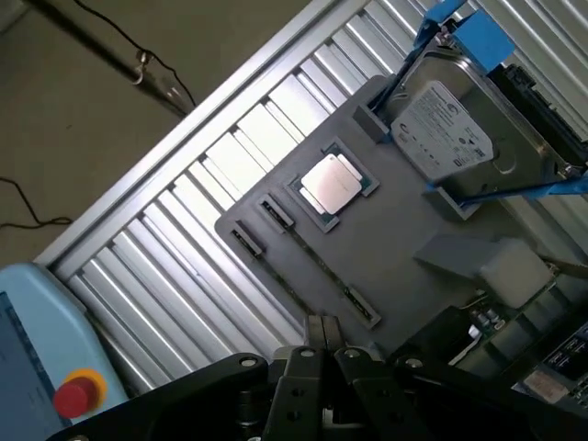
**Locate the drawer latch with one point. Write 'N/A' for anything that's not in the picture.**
N/A

**So how far away from us is the control pendant in this picture? Write 'N/A' for anything that's not in the picture.**
31cm

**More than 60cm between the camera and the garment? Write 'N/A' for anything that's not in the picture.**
N/A

